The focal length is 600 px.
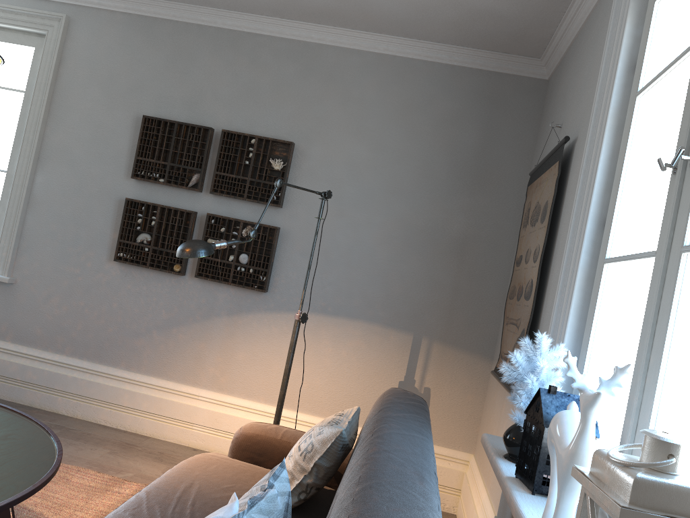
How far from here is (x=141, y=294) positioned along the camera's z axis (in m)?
3.85

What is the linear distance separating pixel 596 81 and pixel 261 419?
263cm

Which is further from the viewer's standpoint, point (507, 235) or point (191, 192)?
point (191, 192)

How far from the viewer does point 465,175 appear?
12.0ft

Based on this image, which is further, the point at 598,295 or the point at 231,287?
the point at 231,287

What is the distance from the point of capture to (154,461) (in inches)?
132

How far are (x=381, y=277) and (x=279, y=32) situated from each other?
1689 millimetres

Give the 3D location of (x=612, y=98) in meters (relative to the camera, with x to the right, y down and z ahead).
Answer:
(0.92, -0.54, 2.06)

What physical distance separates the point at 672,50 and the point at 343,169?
88.0 inches

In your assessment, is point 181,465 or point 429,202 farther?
point 429,202

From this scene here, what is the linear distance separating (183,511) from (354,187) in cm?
233

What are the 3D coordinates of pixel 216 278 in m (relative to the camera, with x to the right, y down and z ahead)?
(-0.81, 0.14, 3.75)

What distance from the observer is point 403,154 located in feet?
12.2

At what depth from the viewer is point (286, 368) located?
9.56 feet

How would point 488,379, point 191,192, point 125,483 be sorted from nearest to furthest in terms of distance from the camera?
1. point 125,483
2. point 488,379
3. point 191,192

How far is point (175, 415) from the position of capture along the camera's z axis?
3.73m

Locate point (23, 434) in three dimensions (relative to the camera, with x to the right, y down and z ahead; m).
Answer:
(-1.10, 0.61, 2.04)

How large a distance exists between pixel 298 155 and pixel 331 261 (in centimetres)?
70

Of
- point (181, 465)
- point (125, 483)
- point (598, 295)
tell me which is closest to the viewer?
point (598, 295)

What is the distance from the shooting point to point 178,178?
3857mm

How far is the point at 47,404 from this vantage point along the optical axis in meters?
3.84

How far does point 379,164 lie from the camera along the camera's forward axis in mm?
3720

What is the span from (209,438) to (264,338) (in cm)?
69
